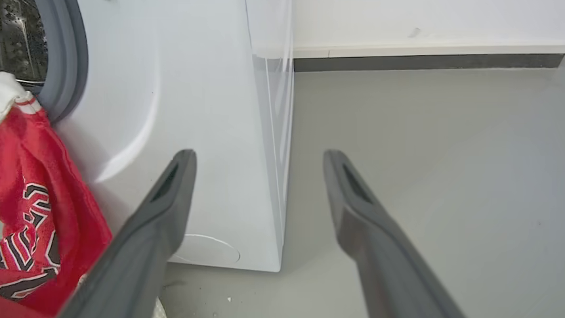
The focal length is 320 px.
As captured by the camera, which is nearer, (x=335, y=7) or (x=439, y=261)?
(x=439, y=261)

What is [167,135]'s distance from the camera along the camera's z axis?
29.4 cm

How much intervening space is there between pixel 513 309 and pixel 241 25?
0.551m

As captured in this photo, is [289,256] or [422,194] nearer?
[289,256]

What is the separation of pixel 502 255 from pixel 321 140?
1.283 ft

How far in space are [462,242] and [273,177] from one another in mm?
389

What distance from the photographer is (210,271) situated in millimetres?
555

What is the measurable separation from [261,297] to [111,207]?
27.2 centimetres

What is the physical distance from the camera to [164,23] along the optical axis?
0.687 ft

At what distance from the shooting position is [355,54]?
2.867 feet

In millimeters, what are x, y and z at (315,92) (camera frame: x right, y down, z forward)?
(87, -181, 876)

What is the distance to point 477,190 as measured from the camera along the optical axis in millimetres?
636

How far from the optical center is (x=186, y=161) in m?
0.100

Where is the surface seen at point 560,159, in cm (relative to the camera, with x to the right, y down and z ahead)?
(55.0, 0.1, 67.0)

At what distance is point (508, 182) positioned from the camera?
0.642 m

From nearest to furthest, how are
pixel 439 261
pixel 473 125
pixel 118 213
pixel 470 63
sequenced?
pixel 118 213 < pixel 439 261 < pixel 473 125 < pixel 470 63

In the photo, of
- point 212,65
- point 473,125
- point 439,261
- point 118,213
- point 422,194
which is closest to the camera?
point 212,65

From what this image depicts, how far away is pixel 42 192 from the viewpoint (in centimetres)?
32.0

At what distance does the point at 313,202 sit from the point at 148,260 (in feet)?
1.902

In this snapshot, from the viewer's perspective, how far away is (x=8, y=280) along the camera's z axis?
1.049 ft

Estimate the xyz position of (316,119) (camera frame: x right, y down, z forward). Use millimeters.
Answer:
(83, -99, 806)

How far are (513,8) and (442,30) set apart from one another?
15.4 cm
